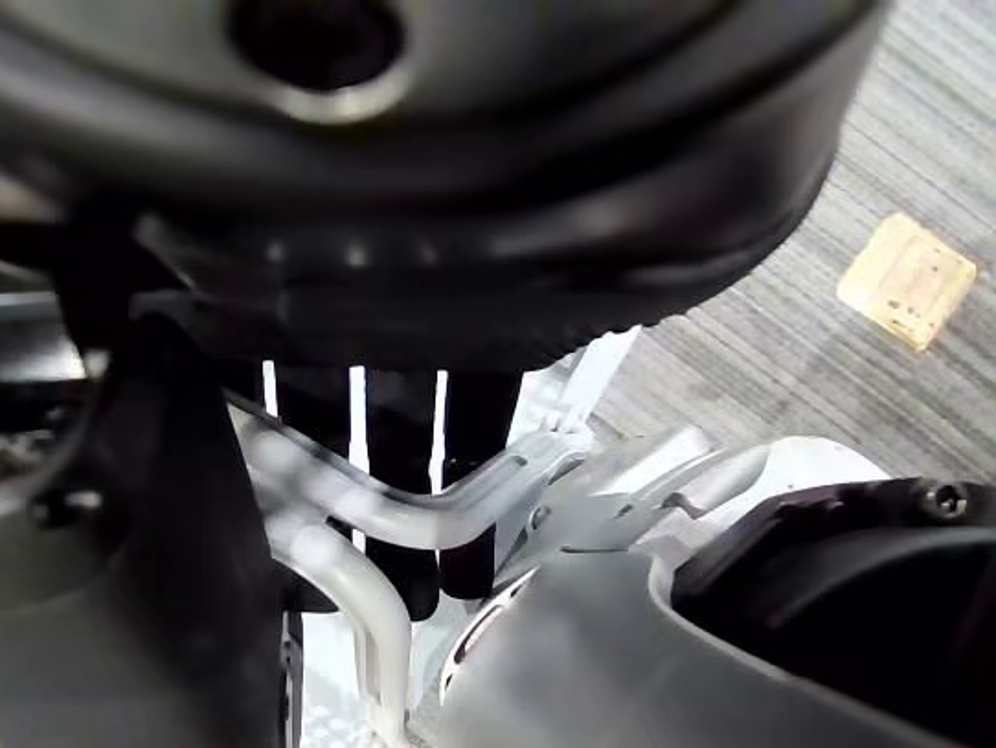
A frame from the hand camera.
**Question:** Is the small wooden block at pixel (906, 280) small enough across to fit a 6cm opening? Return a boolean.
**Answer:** False

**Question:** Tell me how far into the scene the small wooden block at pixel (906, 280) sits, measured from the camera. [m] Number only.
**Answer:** 0.583

